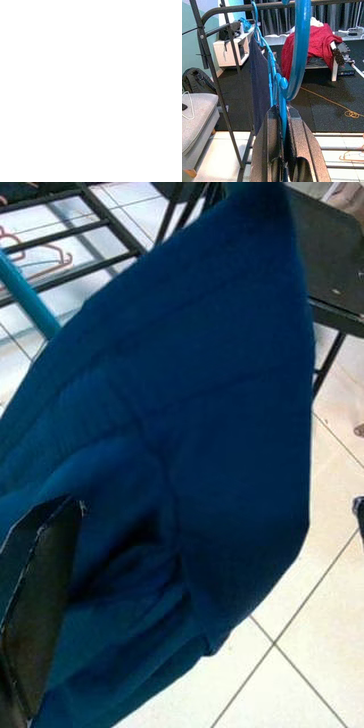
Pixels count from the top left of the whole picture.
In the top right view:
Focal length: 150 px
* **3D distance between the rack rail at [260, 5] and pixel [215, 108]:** 84.5 centimetres.
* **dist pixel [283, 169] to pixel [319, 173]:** 1.6 centimetres.
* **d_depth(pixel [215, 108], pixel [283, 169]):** 102.5 centimetres.
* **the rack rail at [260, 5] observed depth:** 43.7 centimetres.
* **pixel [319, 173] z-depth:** 6.4 centimetres.
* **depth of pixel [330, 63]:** 147.7 centimetres.
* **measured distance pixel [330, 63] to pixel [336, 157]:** 85.8 centimetres.
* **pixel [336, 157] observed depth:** 97.2 centimetres.
